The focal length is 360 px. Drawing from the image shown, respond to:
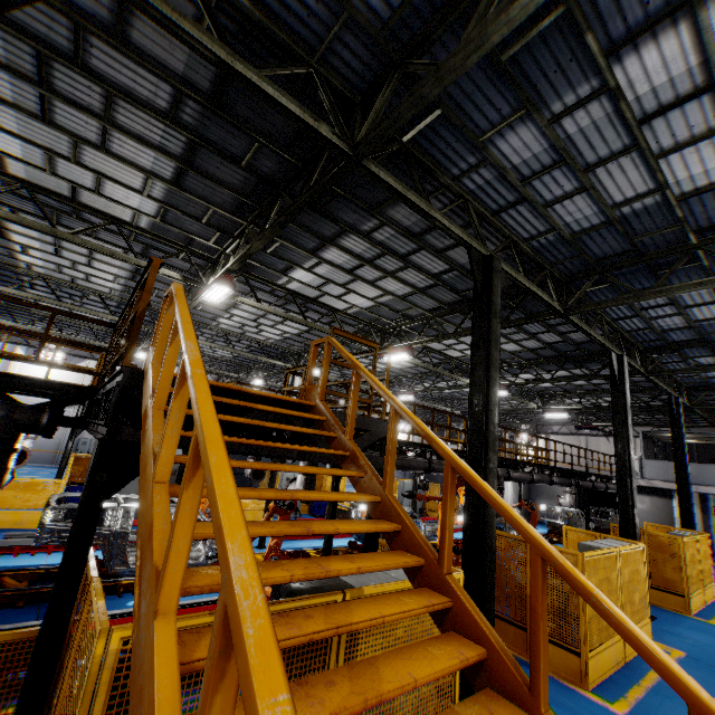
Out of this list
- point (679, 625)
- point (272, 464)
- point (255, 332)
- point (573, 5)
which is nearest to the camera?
point (272, 464)

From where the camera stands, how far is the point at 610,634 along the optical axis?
741 cm

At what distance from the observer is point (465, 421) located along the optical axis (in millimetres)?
14250

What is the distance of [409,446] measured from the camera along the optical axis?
12133 millimetres

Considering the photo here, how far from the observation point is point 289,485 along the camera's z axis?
30.8 ft

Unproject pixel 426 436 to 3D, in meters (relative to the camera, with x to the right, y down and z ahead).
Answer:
(0.65, 0.74, 3.37)

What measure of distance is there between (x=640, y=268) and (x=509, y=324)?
3490mm

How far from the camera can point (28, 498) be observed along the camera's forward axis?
11594 mm

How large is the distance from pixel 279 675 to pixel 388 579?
3811 millimetres

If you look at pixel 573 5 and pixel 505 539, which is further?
pixel 505 539

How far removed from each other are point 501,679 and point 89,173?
1153cm

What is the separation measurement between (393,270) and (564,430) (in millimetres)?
34916

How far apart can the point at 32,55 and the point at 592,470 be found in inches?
1700

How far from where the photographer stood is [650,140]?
5945mm

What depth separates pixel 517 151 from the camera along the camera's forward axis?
646 centimetres

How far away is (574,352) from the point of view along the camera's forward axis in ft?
53.3

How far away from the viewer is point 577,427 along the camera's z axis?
2948 cm

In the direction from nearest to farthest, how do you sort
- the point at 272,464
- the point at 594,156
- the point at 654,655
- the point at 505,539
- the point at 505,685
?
1. the point at 654,655
2. the point at 505,685
3. the point at 272,464
4. the point at 594,156
5. the point at 505,539

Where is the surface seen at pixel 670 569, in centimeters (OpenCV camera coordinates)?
(1027, 694, 1172)

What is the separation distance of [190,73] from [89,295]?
1359 cm

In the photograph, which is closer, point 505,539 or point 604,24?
point 604,24

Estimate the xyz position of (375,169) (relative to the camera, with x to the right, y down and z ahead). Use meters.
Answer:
(0.30, -3.10, 5.89)

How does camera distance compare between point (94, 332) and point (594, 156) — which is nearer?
point (594, 156)
